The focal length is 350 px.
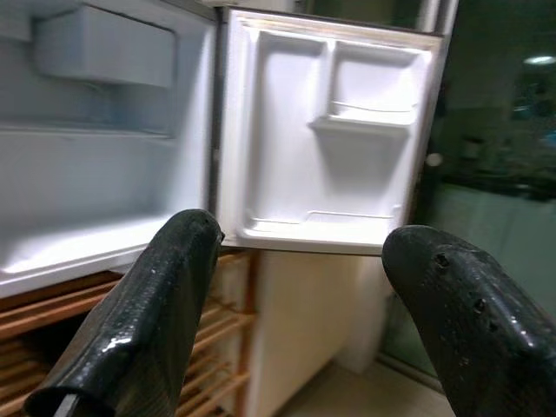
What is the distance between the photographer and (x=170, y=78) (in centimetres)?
66.2

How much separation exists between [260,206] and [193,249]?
573 mm

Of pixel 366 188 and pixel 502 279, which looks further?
pixel 366 188

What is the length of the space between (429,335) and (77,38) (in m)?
0.636

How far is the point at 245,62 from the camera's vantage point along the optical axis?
57.4cm

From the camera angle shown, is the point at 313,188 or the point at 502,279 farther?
the point at 313,188

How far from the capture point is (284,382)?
0.964 m

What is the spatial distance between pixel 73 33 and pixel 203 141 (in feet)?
0.828

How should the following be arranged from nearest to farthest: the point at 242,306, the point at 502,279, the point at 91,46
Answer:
the point at 502,279, the point at 91,46, the point at 242,306

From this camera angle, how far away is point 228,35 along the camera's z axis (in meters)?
0.574

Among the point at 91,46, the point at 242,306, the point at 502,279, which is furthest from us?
the point at 242,306

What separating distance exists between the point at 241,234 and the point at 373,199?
0.254m

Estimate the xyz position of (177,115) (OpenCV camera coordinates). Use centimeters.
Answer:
(-19.3, -17.2, 67.5)

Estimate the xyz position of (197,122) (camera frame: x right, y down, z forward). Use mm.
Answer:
(-147, -153, 643)

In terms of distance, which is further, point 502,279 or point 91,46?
point 91,46

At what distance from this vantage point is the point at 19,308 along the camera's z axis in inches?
17.84

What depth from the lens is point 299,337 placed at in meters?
0.960

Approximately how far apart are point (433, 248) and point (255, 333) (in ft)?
2.691

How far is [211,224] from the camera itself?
0.311ft

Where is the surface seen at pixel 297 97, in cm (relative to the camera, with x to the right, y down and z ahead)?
(3.3, -18.7, 60.9)

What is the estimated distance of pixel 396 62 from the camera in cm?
59.6

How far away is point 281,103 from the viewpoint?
2.004ft

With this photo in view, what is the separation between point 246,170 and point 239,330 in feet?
1.368
